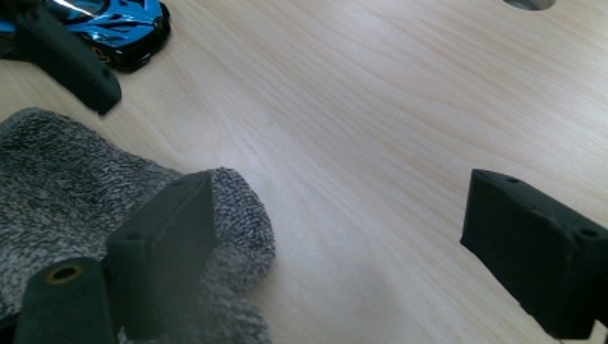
The z-distance from the camera to the spot at (286,194) is 0.174 meters.
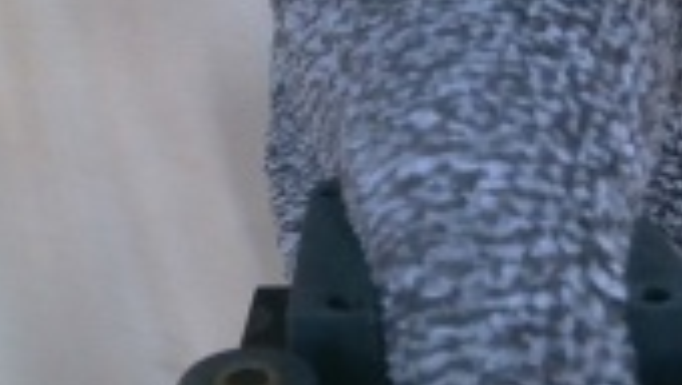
The z-distance from the camera to the spot at (146,110) is 0.171 meters.
